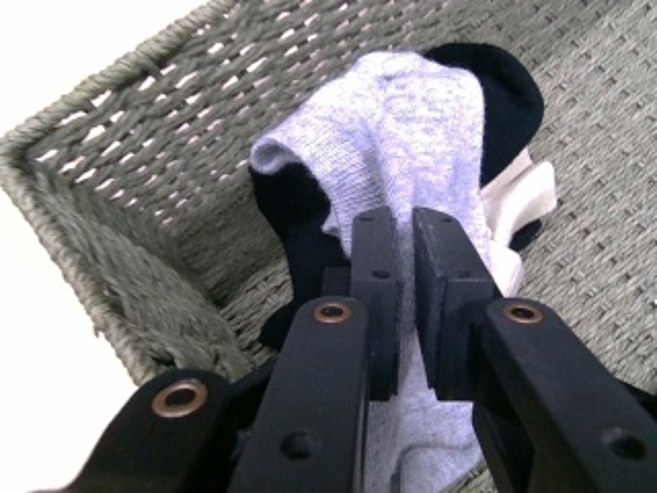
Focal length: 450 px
In this image, the depth of the white sock at (526, 194) is roughly 8.2 inches.
In this image, the depth of the spot at pixel (442, 259) is roughly 3.4 inches.
In this image, the depth of the grey sock at (409, 132) is roughly 5.2 inches.
In this image, the depth of the spot at pixel (477, 68) is roughly 8.9 inches.
In this image, the depth of the black sock at (495, 87) is roughly 8.6 inches.
In this image, the depth of the spot at pixel (76, 370) is roughly 10.1 inches.
The z-distance from the camera to the spot at pixel (627, 126) is 9.3 inches.
